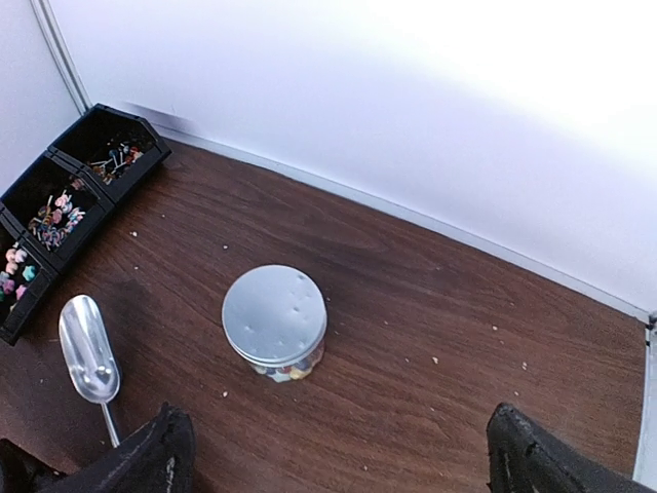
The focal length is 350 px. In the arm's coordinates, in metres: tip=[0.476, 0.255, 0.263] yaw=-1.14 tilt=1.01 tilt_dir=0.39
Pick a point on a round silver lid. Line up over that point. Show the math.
Round silver lid: at (274, 310)
Where the gripper would land: (326, 445)
Error right in the image ≈ -0.042 m
Error up in the image ≈ 0.104 m
Image right, in the arm's axes = (cos(yaw), sin(yaw)) = (cos(-1.14), sin(-1.14)) = (0.418, -0.909)
Image up, in the arm's axes = (-sin(yaw), cos(yaw)) = (0.909, 0.418)
Move = error right × image right + error up × image up = -0.042 × (0.418, -0.909) + 0.104 × (0.909, 0.418) = (0.077, 0.082) m
Goal = tip + move = (0.476, 0.255) + (0.077, 0.082) = (0.553, 0.337) m
Distance to move = √(0.077² + 0.082²) = 0.112 m
Already lined up (within 0.02 m)? 0.112 ≥ 0.02, so no
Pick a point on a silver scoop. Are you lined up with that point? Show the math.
Silver scoop: at (83, 336)
Where the gripper would land: (326, 445)
Error right in the image ≈ -0.262 m
Error up in the image ≈ 0.082 m
Image right, in the arm's axes = (cos(yaw), sin(yaw)) = (cos(-1.14), sin(-1.14)) = (0.418, -0.909)
Image up, in the arm's axes = (-sin(yaw), cos(yaw)) = (0.909, 0.418)
Move = error right × image right + error up × image up = -0.262 × (0.418, -0.909) + 0.082 × (0.909, 0.418) = (-0.035, 0.272) m
Goal = tip + move = (0.476, 0.255) + (-0.035, 0.272) = (0.441, 0.527) m
Distance to move = √((-0.035)² + 0.272²) = 0.274 m
Lined up (within 0.02 m)? 0.274 ≥ 0.02, so no
